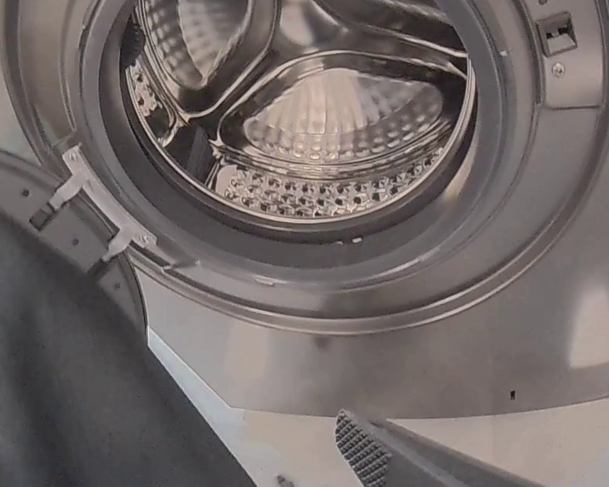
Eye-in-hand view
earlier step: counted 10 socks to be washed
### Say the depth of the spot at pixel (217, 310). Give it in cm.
45.8 cm.

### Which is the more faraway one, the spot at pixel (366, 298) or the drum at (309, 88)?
The drum at (309, 88).

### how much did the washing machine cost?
can't tell from the photo

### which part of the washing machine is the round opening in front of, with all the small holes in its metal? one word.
drum

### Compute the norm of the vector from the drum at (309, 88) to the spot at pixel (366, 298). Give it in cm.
32.0 cm.

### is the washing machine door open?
yes, it's open

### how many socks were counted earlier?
10 socks

